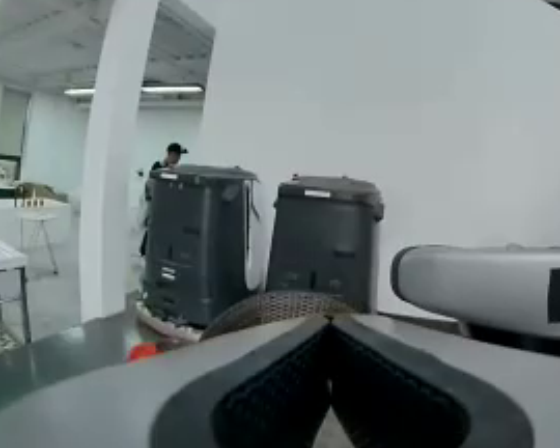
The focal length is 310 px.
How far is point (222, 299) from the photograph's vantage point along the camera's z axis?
73.96 inches

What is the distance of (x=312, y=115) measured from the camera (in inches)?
88.07

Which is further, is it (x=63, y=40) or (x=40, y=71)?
(x=40, y=71)

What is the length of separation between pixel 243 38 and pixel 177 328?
2253mm

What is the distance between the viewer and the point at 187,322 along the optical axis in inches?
72.73

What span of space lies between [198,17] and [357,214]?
2.10 meters

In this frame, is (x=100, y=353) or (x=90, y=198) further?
(x=90, y=198)

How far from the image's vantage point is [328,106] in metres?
2.19

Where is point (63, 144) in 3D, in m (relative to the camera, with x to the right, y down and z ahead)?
(-4.122, -1.347, 5.293)

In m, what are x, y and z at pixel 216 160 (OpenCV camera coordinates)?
(-0.530, -0.512, 2.552)

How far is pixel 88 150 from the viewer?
6.088 ft

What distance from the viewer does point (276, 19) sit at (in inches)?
88.14

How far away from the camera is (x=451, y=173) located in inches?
77.16

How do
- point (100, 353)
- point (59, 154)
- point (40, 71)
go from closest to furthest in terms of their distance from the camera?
1. point (100, 353)
2. point (40, 71)
3. point (59, 154)

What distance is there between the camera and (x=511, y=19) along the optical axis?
1.60 meters

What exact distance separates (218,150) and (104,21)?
1749 millimetres

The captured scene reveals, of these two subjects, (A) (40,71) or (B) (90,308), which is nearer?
(B) (90,308)

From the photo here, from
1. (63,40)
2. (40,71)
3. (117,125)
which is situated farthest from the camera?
(40,71)

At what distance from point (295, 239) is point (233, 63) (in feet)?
5.65

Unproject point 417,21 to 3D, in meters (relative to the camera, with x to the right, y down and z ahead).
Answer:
(0.996, -1.475, 1.850)

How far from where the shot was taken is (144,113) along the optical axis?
18.638 ft

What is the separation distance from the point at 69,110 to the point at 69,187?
1450 mm

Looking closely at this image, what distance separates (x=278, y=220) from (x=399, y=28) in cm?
168.7
